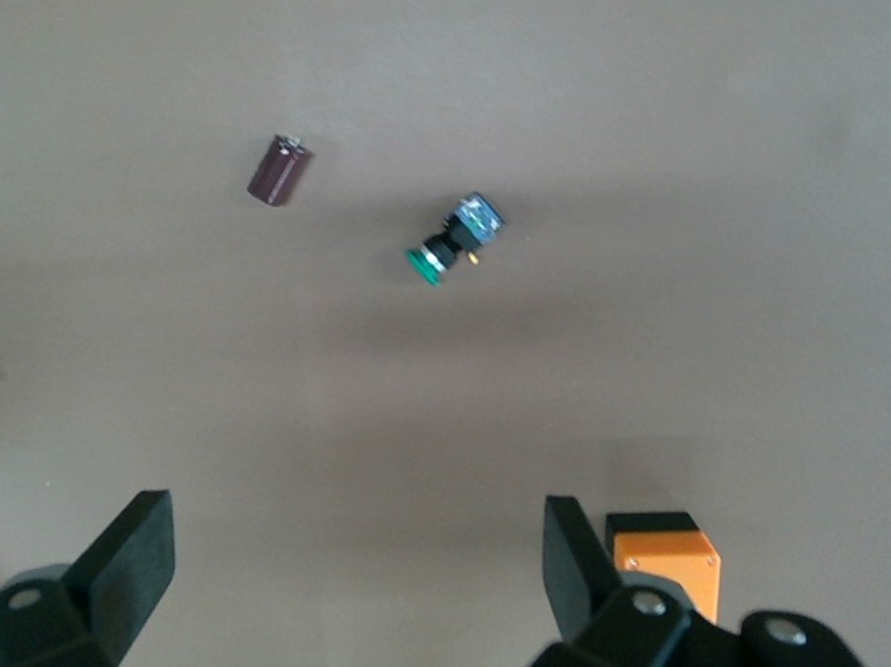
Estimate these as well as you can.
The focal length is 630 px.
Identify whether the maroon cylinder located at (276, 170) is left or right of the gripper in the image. Left, I think.
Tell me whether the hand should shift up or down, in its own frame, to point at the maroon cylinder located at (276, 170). You'd move up.
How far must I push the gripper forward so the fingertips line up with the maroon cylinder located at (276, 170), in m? About 0.349 meters along the axis.
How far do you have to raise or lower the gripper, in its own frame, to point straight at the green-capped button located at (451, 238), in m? Move the gripper 0.051 meters up.
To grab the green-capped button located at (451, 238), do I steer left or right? Right, judging by the image.
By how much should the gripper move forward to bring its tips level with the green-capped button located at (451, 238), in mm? 351 millimeters forward.
